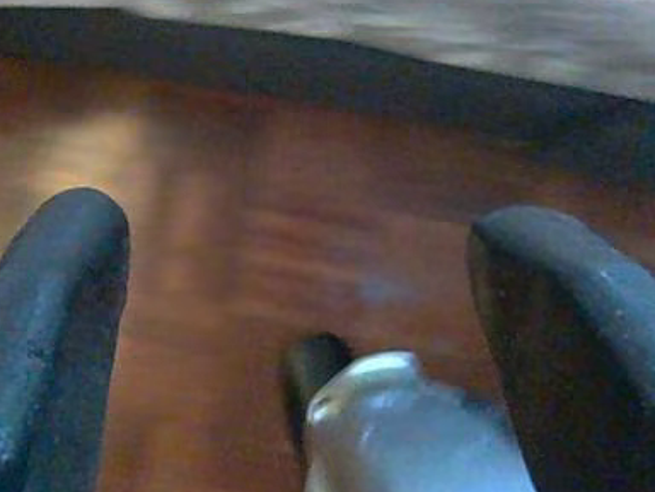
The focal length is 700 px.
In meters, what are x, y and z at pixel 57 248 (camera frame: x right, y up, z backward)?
(-0.031, 0.000, -0.078)

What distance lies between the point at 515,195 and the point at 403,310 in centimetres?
15.4

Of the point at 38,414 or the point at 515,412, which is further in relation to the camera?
the point at 515,412

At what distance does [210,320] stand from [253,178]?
0.146 meters

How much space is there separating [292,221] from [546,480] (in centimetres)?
60.2

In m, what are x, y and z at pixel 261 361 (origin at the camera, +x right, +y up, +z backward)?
(-0.066, -0.113, -0.690)

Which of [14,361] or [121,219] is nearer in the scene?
[14,361]

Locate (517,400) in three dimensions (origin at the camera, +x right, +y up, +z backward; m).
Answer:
(0.024, -0.020, -0.094)

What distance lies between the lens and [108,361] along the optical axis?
0.087m

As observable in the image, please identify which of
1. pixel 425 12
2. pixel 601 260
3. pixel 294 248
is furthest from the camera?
pixel 294 248

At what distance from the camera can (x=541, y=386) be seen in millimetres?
87

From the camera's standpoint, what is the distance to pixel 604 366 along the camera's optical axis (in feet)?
0.239

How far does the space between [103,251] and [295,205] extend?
599 mm

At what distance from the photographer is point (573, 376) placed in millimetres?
79

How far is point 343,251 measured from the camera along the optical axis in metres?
0.687

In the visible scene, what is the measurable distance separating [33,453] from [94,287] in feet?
0.079

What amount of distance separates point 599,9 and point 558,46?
44 millimetres

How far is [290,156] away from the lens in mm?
677

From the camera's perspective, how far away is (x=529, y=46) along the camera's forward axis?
0.372 metres

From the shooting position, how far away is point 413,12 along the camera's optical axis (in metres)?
0.354

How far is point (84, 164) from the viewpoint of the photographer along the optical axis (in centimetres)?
67.4

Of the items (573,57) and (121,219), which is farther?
(573,57)

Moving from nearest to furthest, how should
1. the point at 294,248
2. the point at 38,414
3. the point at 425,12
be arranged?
the point at 38,414 → the point at 425,12 → the point at 294,248
